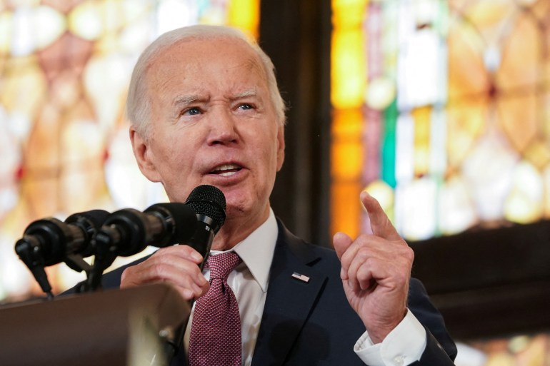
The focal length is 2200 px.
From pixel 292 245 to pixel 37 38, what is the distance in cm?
545

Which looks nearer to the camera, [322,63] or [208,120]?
[208,120]

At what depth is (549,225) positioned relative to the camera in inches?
313

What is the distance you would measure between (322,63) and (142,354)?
603cm

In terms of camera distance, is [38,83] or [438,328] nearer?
[438,328]

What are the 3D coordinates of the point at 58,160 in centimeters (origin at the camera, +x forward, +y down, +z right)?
(1105, -12, -109)

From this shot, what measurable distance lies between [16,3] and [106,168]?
123 cm

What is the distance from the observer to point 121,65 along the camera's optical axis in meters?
10.9

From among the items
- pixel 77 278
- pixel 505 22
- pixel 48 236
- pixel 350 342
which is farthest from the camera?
pixel 77 278

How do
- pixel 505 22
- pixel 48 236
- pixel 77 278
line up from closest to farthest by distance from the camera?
1. pixel 48 236
2. pixel 505 22
3. pixel 77 278

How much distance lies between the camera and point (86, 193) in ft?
35.6

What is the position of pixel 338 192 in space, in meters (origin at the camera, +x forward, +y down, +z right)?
(9.21, 0.04, 0.27)

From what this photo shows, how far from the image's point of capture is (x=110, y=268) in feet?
32.6

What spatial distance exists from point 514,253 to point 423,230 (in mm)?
627

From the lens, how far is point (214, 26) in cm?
646

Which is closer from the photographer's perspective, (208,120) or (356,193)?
(208,120)

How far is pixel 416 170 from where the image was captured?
8750mm

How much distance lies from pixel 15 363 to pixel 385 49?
18.8 ft

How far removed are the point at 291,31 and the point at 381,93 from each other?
1.99 ft

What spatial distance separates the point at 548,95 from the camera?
319 inches

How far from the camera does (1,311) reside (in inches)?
146

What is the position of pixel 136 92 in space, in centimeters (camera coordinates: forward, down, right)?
(641, -26, -40)

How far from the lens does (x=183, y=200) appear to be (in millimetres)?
6039
